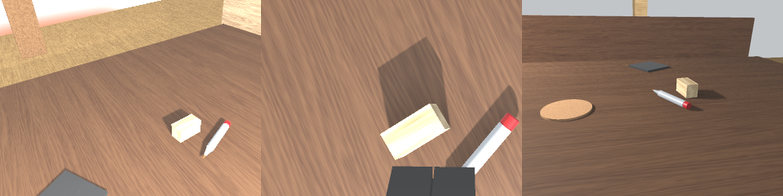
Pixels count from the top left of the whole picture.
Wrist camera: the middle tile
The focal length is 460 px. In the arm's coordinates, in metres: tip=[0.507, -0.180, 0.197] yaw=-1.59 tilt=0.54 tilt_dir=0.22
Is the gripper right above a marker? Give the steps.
Marker: at (492, 142)
Going straight down, the gripper lands at: (494, 136)
Error right in the image: about -0.002 m
Error up in the image: about -0.006 m
Image right, in the arm's axes = (cos(yaw), sin(yaw)) = (cos(-1.59), sin(-1.59)) = (-0.019, -1.000)
Image up, in the arm's axes = (-sin(yaw), cos(yaw)) = (1.000, -0.019)
Move = error right * image right + error up * image up = -0.002 * (-0.019, -1.000) + (-0.006) * (1.000, -0.019) = (-0.006, 0.002) m
Goal = tip + move = (0.507, -0.180) + (-0.006, 0.002) = (0.501, -0.178) m
Length of the move = sqrt((-0.006)^2 + 0.002^2) = 0.006 m
Lined up (within 0.02 m)? 0.006 < 0.02, so yes
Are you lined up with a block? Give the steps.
Block: at (415, 131)
Going straight down, the gripper lands at: (494, 136)
Error right in the image: about -0.075 m
Error up in the image: about 0.005 m
Image right, in the arm's axes = (cos(yaw), sin(yaw)) = (cos(-1.59), sin(-1.59)) = (-0.019, -1.000)
Image up, in the arm's axes = (-sin(yaw), cos(yaw)) = (1.000, -0.019)
Move = error right * image right + error up * image up = -0.075 * (-0.019, -1.000) + 0.005 * (1.000, -0.019) = (0.006, 0.075) m
Goal = tip + move = (0.507, -0.180) + (0.006, 0.075) = (0.513, -0.105) m
Length of the move = sqrt(0.006^2 + 0.075^2) = 0.075 m
Lined up (within 0.02 m)? 0.075 >= 0.02, so no
